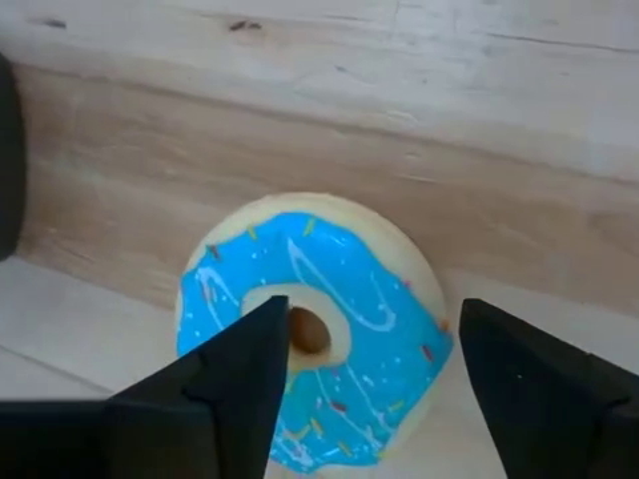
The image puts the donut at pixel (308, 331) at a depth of twelve centimetres.
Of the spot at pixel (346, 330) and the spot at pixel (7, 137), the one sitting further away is the spot at pixel (7, 137).
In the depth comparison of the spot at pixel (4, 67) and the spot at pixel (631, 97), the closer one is the spot at pixel (631, 97).
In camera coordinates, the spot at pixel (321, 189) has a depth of fourteen centimetres.
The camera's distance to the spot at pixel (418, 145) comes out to thirteen centimetres.
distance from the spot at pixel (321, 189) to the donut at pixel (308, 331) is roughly five centimetres
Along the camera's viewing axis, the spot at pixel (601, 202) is twelve centimetres out.
